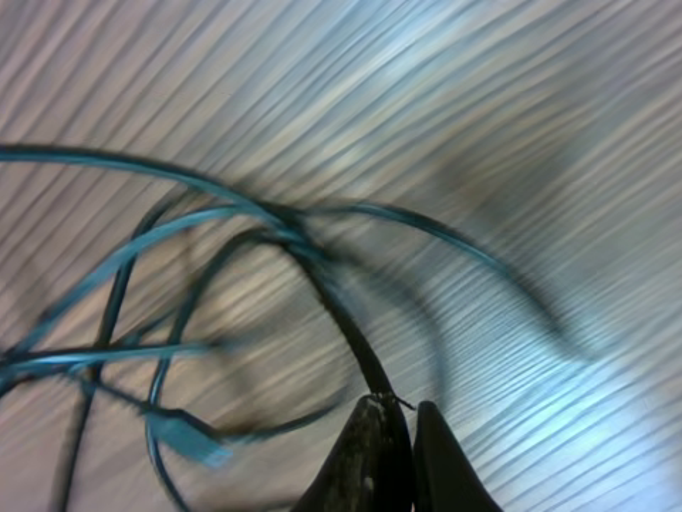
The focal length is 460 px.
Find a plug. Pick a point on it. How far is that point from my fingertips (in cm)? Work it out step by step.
Where the fingertips would meet: at (410, 422), depth: about 9.5 cm
Plug: at (179, 428), depth: about 25.2 cm
Forward = object depth - fingertip depth = 25.2 - 9.5 = 15.7 cm
Right of the fingertips: about -12.7 cm
Down from the fingertips: about 6.2 cm
Straight-line distance = sqrt(forward^2 + right^2 + down^2) = sqrt(15.7^2 + (-12.7)^2 + 6.2^2) = 21.1 cm
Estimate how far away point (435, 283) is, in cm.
21.0
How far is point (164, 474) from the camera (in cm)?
26.4
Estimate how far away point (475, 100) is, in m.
0.183
